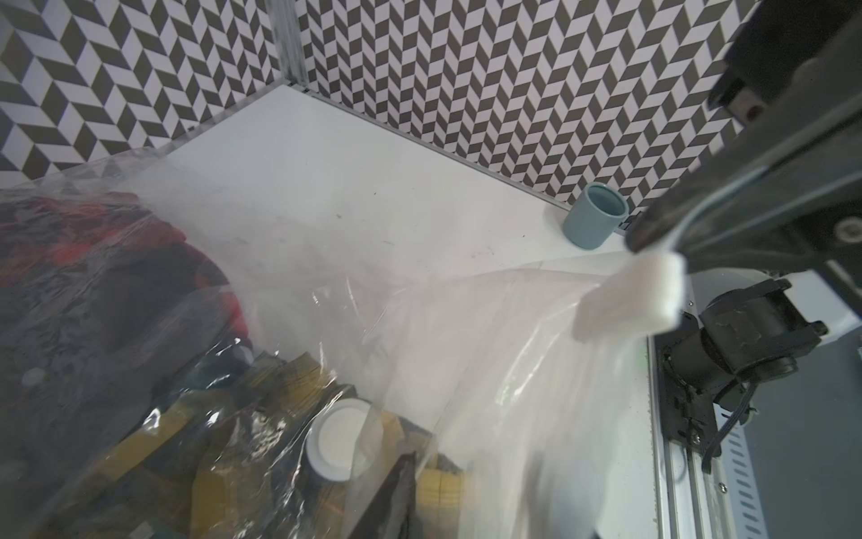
For the grey-blue cup at pixel (600, 210), what's the left/right correction for the gripper? No need to be exact. 22 centimeters to the right
How far is the grey-blue cup at pixel (600, 210) from where the picture was taken? No need to be exact. 43 centimeters
